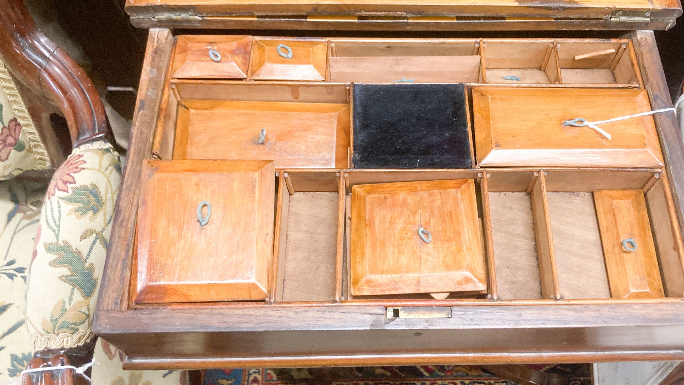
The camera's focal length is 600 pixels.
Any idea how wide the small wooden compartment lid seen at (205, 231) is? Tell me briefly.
Somewhere near 10.4 centimeters.

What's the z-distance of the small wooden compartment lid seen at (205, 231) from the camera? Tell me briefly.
Somewhere near 42.3 centimeters.

